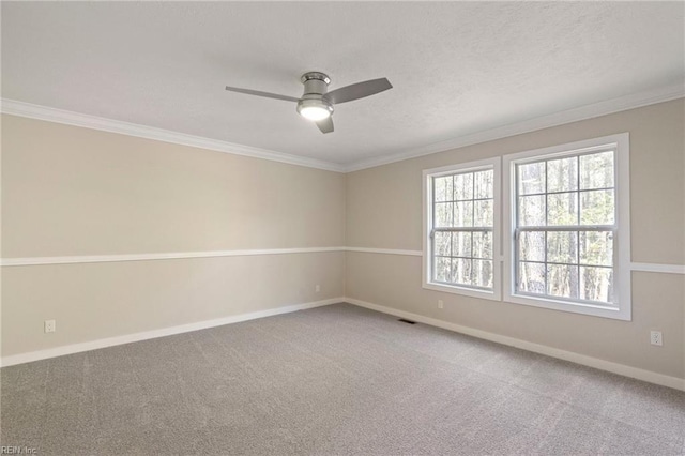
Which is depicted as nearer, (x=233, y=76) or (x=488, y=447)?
(x=488, y=447)

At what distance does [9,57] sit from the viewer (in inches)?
89.8

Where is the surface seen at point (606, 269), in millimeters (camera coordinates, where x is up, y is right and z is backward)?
(-409, 2621, -3129)

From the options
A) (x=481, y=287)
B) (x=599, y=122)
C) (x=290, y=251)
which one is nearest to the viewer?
(x=599, y=122)

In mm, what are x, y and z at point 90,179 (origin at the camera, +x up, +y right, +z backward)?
(547, -2832, -3539)

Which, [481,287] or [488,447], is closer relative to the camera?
[488,447]

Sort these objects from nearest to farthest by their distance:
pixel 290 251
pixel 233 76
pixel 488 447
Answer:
1. pixel 488 447
2. pixel 233 76
3. pixel 290 251

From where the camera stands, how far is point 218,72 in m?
2.47

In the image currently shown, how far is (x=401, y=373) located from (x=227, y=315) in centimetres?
273

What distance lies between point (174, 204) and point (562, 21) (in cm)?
426

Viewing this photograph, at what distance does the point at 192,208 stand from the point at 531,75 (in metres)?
4.06

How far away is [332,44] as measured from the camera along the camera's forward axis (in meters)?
2.09

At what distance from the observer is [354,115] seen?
11.1ft

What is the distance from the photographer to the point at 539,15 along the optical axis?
181 centimetres

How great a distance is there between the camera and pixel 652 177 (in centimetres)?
281

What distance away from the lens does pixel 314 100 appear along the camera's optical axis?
7.91ft

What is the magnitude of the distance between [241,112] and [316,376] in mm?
2758

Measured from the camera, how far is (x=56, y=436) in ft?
6.67

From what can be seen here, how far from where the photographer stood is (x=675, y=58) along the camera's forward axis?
2266 millimetres

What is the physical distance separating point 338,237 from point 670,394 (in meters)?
4.50

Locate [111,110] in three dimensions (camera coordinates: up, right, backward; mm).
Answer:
(1231, -2423, -3309)

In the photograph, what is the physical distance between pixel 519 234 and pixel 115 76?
4.34m
